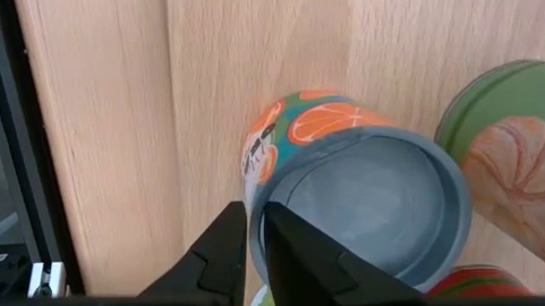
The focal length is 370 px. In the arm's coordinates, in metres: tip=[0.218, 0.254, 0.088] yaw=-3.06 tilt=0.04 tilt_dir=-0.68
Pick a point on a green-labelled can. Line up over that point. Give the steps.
Green-labelled can: at (512, 133)
Where the gripper would land: (255, 157)
Error right in the image ≈ 0.085 m
Error up in the image ≈ 0.019 m
Image right, in the arm's axes = (cos(yaw), sin(yaw)) = (cos(-3.06), sin(-3.06)) = (-0.997, -0.082)
Image up, in the arm's axes = (-sin(yaw), cos(yaw)) = (0.082, -0.997)
Move = error right × image right + error up × image up = 0.085 × (-0.997, -0.082) + 0.019 × (0.082, -0.997) = (-0.083, -0.026) m
Goal = tip + move = (0.218, 0.254) + (-0.083, -0.026) = (0.135, 0.228) m
Distance to move = √((-0.083)² + (-0.026)²) = 0.087 m
Already lined up (within 0.02 m)? 0.087 ≥ 0.02, so no
